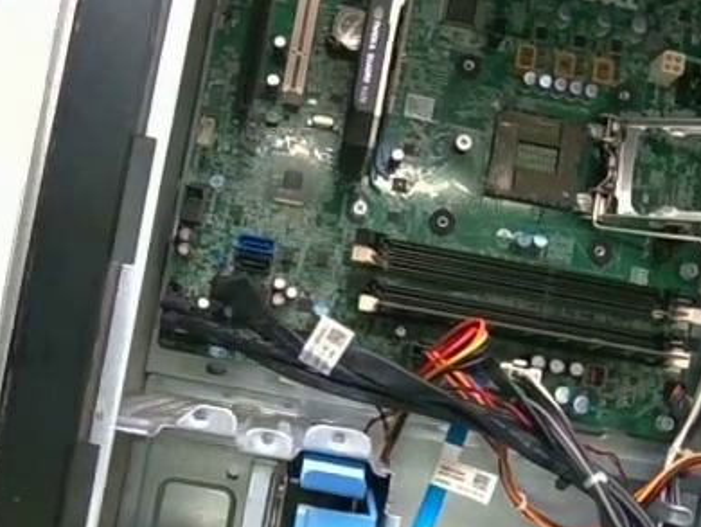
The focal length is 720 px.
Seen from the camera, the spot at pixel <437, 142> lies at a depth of 34cm.
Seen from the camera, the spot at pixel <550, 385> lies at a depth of 33cm.
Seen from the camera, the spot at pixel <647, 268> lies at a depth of 34cm.
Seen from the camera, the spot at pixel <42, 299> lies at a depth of 16cm.
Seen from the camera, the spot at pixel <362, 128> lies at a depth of 27cm.
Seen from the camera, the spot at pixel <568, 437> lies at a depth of 27cm.
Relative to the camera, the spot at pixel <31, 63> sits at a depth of 35cm.
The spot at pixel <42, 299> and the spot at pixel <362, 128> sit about 14cm from each other.
